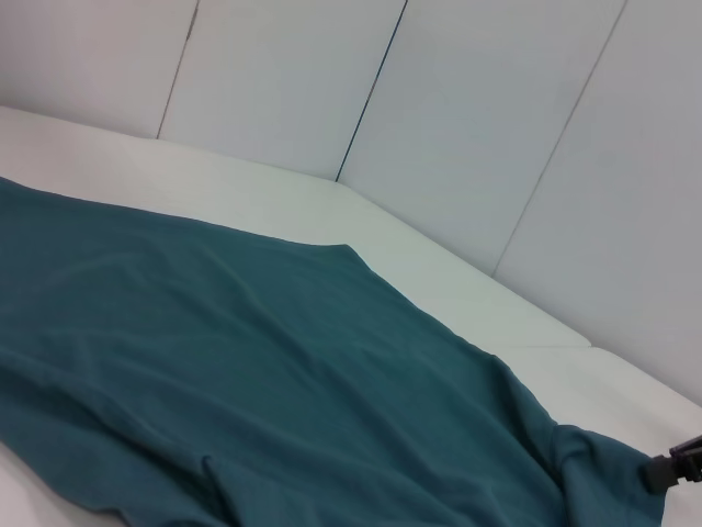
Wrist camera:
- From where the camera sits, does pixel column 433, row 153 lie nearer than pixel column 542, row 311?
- No
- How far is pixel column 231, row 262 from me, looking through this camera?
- 63.8 centimetres
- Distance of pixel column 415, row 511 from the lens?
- 37.5 centimetres
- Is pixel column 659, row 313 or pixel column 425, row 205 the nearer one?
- Pixel column 659, row 313
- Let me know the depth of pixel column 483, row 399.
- 56.0 centimetres
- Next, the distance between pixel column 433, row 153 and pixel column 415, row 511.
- 85.5 centimetres
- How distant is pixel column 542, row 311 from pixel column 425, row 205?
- 29.0 centimetres
